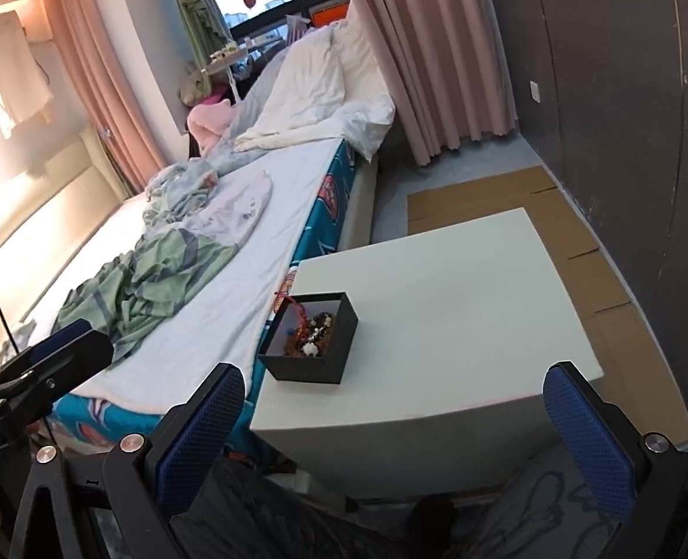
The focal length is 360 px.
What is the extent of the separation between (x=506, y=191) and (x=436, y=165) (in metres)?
0.516

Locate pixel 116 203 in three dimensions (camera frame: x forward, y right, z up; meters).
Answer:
(2.324, -1.775, 0.549)

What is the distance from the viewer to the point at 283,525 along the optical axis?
0.405 m

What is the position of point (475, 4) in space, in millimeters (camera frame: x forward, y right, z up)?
(1284, 592, 1341)

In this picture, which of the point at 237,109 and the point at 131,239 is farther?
the point at 237,109

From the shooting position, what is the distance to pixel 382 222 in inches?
62.98

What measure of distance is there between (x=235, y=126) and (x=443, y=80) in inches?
46.08

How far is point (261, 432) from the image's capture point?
453mm

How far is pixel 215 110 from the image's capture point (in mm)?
1909

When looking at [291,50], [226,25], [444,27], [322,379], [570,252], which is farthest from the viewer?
[226,25]

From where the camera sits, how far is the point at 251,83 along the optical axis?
2134 mm

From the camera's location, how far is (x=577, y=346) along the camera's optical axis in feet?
1.137

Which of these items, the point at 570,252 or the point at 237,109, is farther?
the point at 237,109

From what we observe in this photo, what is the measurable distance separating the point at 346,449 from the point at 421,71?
173.9 centimetres

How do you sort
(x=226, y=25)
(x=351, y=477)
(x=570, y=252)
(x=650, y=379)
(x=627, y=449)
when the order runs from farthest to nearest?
(x=226, y=25), (x=570, y=252), (x=650, y=379), (x=351, y=477), (x=627, y=449)

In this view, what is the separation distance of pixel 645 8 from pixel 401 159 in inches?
65.29

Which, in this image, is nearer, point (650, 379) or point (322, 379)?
point (322, 379)

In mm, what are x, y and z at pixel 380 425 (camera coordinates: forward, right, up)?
(396, 39, -172)

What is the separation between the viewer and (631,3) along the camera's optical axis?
376 mm

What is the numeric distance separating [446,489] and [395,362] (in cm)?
31.9

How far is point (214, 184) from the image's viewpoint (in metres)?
1.392

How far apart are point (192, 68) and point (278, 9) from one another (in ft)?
2.776

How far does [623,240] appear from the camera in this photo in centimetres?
80.9
